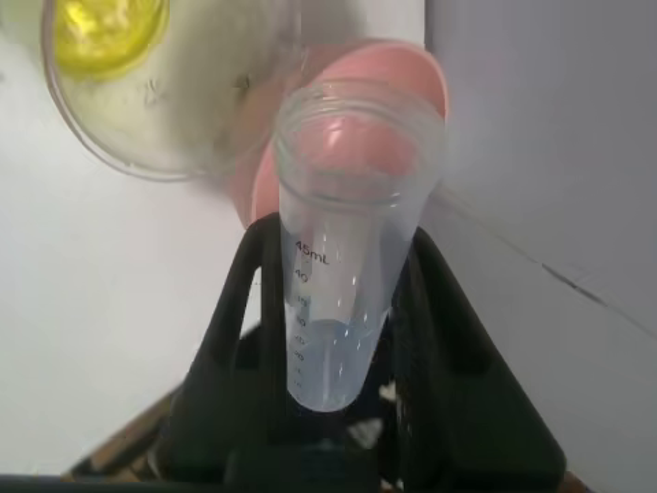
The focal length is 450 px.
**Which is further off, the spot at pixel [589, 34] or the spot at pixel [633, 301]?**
spot at pixel [633, 301]

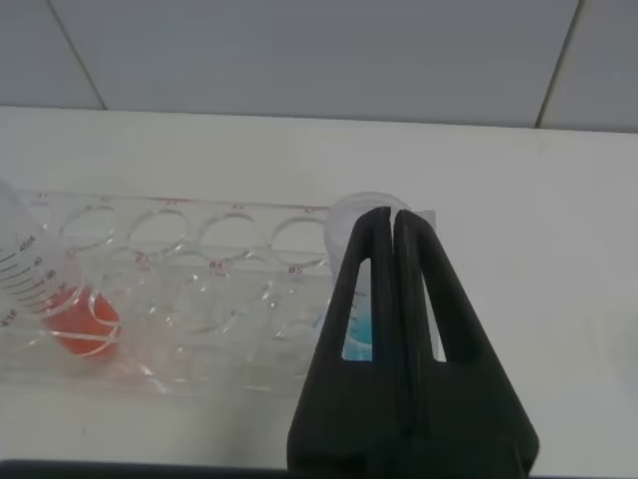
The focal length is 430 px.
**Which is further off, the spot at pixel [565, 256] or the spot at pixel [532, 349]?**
spot at pixel [565, 256]

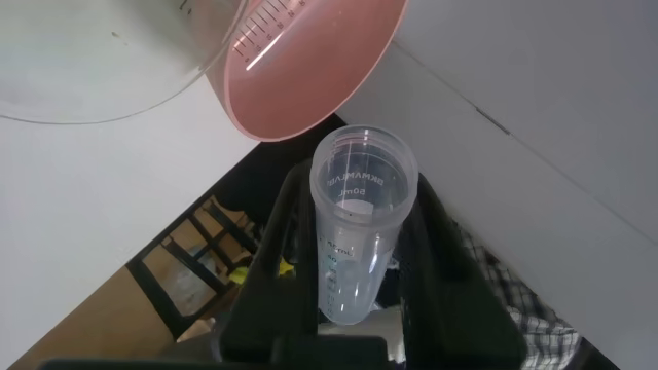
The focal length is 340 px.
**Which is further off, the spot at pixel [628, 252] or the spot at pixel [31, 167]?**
spot at pixel [628, 252]

